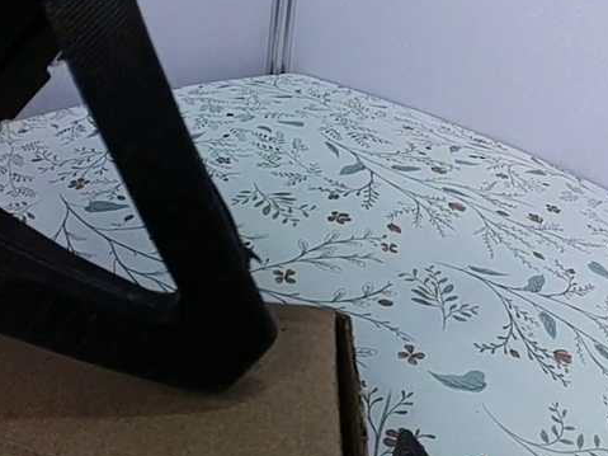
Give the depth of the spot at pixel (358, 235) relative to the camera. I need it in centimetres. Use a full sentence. The spot at pixel (358, 235) sits 28.7 centimetres from the camera.
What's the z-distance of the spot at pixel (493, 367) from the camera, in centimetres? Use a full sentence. The spot at pixel (493, 367) lies at roughly 19.2 centimetres from the camera.
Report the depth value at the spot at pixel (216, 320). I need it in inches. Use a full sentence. The spot at pixel (216, 320) has a depth from the camera of 2.3 inches.
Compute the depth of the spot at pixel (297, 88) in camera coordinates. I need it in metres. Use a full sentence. The camera is separated from the spot at pixel (297, 88) by 0.627 metres.
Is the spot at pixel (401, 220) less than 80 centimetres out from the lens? yep
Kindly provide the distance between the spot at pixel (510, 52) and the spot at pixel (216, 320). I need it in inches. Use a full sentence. The vector from the spot at pixel (510, 52) to the spot at pixel (216, 320) has a length of 21.4 inches.
